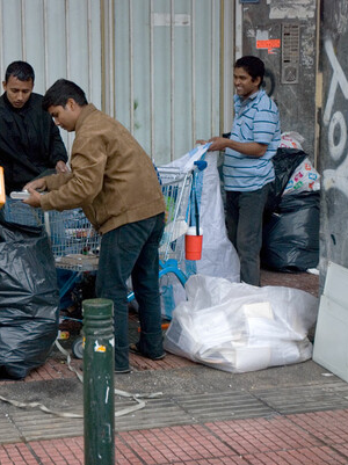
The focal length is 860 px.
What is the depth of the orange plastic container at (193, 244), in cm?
602.7
